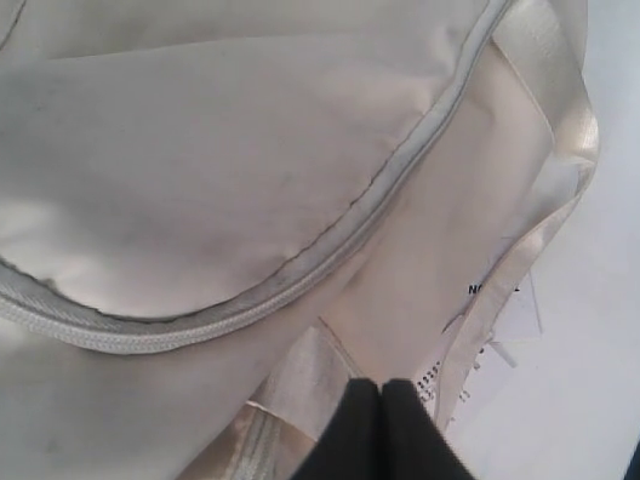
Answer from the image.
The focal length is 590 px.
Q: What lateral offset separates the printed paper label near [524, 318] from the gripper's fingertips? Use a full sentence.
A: The TCP must translate sideways to align with the printed paper label near [524, 318], by 9.3 cm right.
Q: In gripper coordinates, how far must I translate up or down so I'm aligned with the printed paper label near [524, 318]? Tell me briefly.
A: Move the gripper 9.0 cm down.
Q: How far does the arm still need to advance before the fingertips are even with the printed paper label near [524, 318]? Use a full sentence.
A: Depth-wise, along the approach, the printed paper label near [524, 318] lies in front of the fingers by 23.4 cm.
